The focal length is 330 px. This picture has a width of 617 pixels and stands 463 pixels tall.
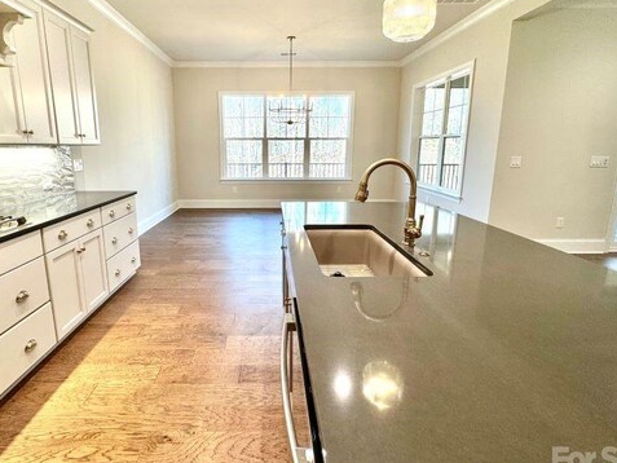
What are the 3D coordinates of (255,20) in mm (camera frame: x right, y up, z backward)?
(-687, 2668, -3873)

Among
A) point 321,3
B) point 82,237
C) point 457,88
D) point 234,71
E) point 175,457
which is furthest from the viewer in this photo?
point 234,71

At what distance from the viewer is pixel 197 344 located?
7.14 ft

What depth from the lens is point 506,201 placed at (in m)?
4.04

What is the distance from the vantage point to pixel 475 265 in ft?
4.13

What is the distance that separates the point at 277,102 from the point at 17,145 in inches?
195

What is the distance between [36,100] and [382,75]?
584 cm

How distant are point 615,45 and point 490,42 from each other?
3.98 feet

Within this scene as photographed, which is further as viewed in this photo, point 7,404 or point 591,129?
point 591,129

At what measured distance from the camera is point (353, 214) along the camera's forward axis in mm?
2065

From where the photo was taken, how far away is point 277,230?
4.99 meters

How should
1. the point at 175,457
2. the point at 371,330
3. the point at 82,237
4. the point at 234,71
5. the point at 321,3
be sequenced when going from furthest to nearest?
the point at 234,71 > the point at 321,3 > the point at 82,237 > the point at 175,457 > the point at 371,330

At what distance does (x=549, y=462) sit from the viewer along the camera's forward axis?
1.67 ft

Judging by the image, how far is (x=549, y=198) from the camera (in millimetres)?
4132

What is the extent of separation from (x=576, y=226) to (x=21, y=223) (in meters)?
5.42

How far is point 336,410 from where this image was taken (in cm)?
57

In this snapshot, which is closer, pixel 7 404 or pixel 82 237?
pixel 7 404

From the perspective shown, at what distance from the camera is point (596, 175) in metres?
4.15

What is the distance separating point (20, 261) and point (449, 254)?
6.80ft

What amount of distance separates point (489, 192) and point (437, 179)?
1.32 meters

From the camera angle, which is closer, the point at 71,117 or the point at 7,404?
the point at 7,404

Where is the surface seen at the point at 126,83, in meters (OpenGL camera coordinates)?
(-2.43, 1.97, -3.93)

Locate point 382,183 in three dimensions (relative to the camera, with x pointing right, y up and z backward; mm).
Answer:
(1453, 1034, -6877)
